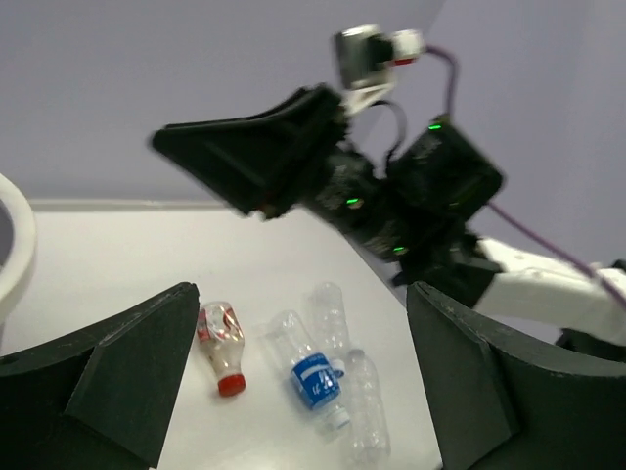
- From the camera's point of view, is pixel (389, 429) more than 500 millimeters away?
- Yes.
- Estimate the real-world distance between the red-capped bottle at (222, 345) and pixel (69, 94).
- 478 millimeters.
- Depth of pixel (92, 96) minus depth of pixel (529, 368)?
- 579 millimeters.
- Measure the straight-line distance from pixel (255, 440) to pixel (529, 368).
- 565 millimeters.
- Determine whether the red-capped bottle at (222, 345) is located at a distance greater than 1000 millimeters from the camera.
- No.
- Can you tell how far pixel (255, 440) is from the camera?
- 545 millimeters.
- Need depth of pixel (69, 94) from the camera.
- 620 millimeters.
- Which of pixel (440, 438) and pixel (238, 391) is the camera farther from?
- Pixel (238, 391).
